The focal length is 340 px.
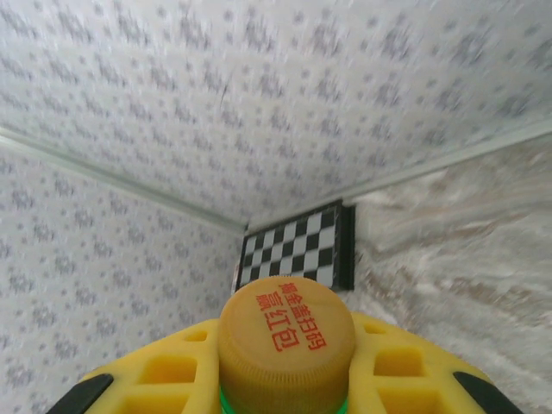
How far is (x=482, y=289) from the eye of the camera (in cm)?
44.9

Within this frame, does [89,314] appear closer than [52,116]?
No

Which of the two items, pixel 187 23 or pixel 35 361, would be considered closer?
pixel 187 23

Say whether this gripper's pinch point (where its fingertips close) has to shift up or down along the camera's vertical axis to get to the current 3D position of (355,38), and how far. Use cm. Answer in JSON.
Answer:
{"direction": "up", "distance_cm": 24.4}

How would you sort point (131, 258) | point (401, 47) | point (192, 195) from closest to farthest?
point (401, 47) → point (131, 258) → point (192, 195)

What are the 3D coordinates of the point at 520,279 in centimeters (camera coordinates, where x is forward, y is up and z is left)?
(41.8, -9.1, -30.5)

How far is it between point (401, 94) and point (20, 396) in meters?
0.906

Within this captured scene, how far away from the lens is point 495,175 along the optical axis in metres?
0.491

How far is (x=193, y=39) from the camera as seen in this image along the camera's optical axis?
0.453 m

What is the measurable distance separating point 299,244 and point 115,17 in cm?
51.2

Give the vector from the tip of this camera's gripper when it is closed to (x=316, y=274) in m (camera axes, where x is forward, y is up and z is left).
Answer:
(0.562, -0.095, -0.076)

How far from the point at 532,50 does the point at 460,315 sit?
1.126ft

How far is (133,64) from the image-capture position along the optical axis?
0.513m

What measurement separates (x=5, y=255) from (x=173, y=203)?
39.3cm

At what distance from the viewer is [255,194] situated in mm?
871

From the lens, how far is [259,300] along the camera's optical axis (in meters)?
0.083

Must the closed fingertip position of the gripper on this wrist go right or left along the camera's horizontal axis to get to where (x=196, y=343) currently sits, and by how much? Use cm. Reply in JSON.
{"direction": "left", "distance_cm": 2.0}

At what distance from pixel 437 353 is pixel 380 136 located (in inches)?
21.73

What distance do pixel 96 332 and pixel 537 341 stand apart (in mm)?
835

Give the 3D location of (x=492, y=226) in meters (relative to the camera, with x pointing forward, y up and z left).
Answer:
(0.468, -0.027, -0.302)

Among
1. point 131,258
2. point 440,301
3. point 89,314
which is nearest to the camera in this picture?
point 440,301

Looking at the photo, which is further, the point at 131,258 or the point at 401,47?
the point at 131,258

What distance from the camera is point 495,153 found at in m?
0.503

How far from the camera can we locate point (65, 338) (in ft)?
2.434

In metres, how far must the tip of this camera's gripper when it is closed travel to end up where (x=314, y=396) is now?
0.027

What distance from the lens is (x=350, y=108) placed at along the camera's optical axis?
1.730 feet

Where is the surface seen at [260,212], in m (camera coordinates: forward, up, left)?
(0.977, -0.015, 0.047)
